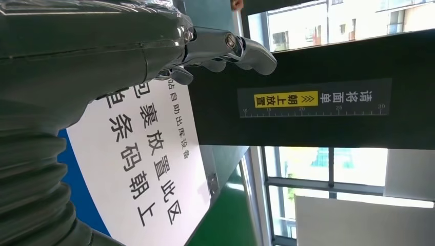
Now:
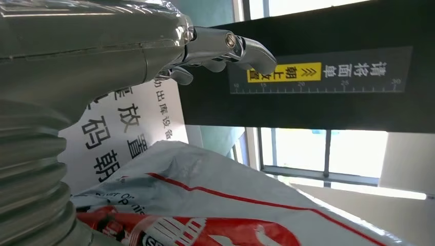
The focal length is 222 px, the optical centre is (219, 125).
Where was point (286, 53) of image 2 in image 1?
[288, 83]
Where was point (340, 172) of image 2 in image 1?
[345, 182]
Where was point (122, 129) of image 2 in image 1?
[150, 153]
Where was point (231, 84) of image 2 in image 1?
[240, 109]
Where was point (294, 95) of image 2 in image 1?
[296, 118]
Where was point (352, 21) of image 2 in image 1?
[342, 58]
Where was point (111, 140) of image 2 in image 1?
[141, 163]
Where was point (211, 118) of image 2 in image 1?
[222, 139]
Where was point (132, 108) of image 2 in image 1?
[157, 134]
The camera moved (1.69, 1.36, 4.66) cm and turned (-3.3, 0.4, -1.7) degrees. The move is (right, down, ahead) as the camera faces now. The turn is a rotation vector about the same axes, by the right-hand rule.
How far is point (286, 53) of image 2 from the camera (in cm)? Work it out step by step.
Match in image 1: (288, 83)
Lens distortion: small
With the camera's turn undone = (288, 83) rotated by (3.3, -0.4, 1.7) degrees = (289, 72)
Shift in y = 72 - 53 = 19 px
Pixels from centre = 72 - 125 = -53 px
Depth = (focal length * move down - pixels from centre * move ahead) / shift = (222 * 1.36 - (-53) * 4.66) / 19 = (301.92 - (-246.98)) / 19 = 548.9 / 19 = 28.9 cm
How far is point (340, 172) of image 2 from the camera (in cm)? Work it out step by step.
Match in image 1: (345, 182)
Lens distortion: small
With the camera's turn undone = (345, 182) rotated by (3.3, -0.4, 1.7) degrees = (340, 172)
Shift in x = 340 - 340 = 0 px, too small to triangulate
Depth by eye ≈ 287.1 cm
